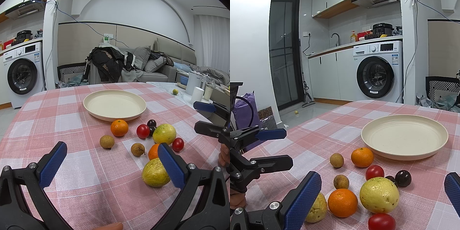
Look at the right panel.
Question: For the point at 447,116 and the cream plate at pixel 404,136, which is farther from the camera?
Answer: point at 447,116

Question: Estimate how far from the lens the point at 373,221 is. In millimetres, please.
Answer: 126

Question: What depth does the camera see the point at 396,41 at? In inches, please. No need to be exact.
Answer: 45

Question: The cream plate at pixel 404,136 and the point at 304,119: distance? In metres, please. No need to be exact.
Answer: 1.52

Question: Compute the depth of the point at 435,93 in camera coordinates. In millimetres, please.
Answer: 1415

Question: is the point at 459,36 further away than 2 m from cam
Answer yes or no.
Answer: no

